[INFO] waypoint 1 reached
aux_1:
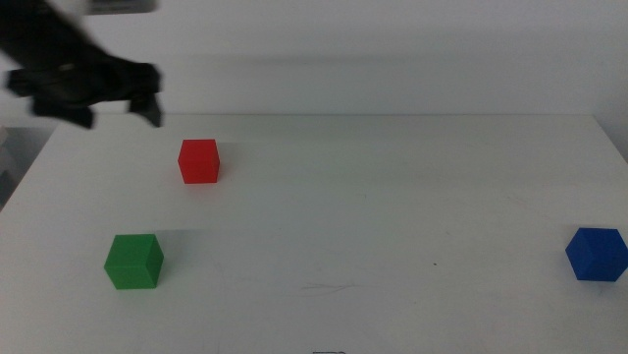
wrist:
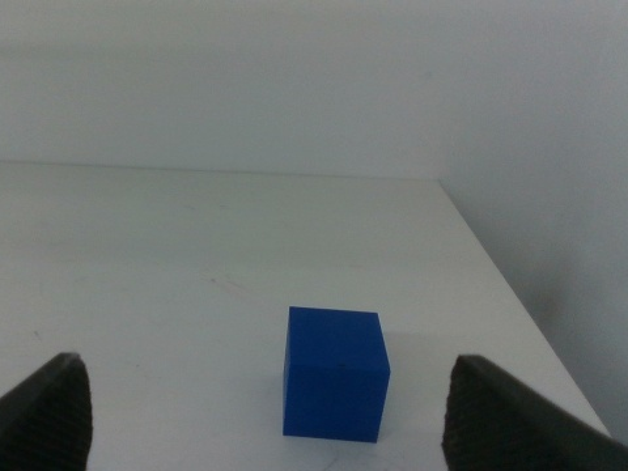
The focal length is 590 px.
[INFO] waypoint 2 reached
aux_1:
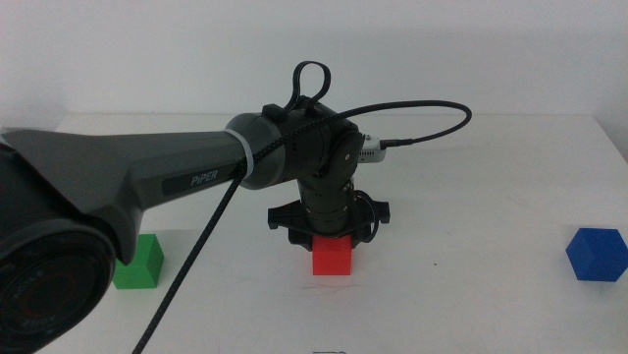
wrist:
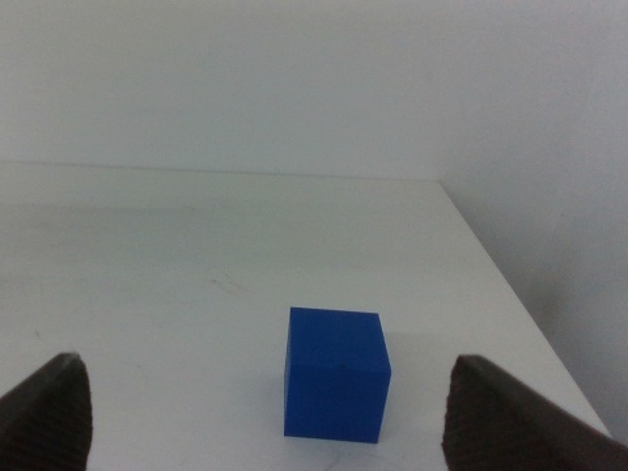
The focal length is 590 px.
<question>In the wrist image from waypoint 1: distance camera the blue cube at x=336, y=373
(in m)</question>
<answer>0.286 meters</answer>
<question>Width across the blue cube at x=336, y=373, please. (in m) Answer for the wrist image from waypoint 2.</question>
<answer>0.050 meters</answer>
